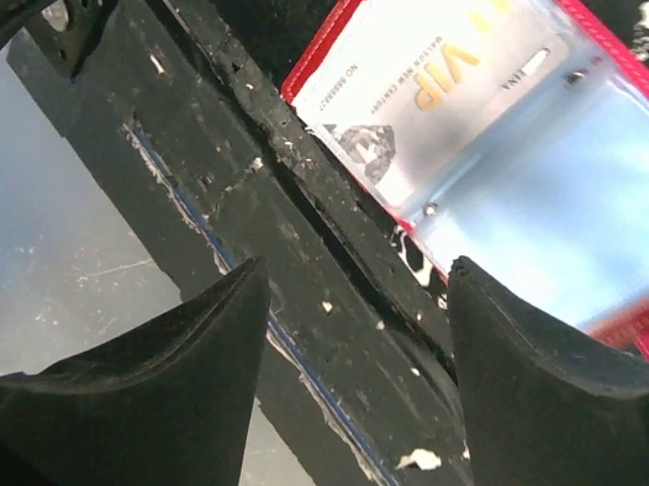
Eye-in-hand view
Is this statement true or false: the light blue card at pixel column 606, row 202 is not to the left of the grey-silver VIP card at pixel column 433, row 82?
A: false
B: true
Answer: B: true
For someone facing the camera, would it be right to tell them the light blue card at pixel column 606, row 202 is on their right compared to the grey-silver VIP card at pixel column 433, row 82?
A: no
B: yes
Answer: A: no
Suppose the image is rotated 180 degrees. Which of the grey-silver VIP card at pixel column 433, row 82 or the light blue card at pixel column 606, row 202 would end up nearer the bottom edge?
A: the grey-silver VIP card
B: the light blue card
Answer: A: the grey-silver VIP card
If you cropped rows off the bottom of the photo one at a time, which of the light blue card at pixel column 606, row 202 or the grey-silver VIP card at pixel column 433, row 82 would disappear first?
A: the grey-silver VIP card
B: the light blue card
Answer: B: the light blue card
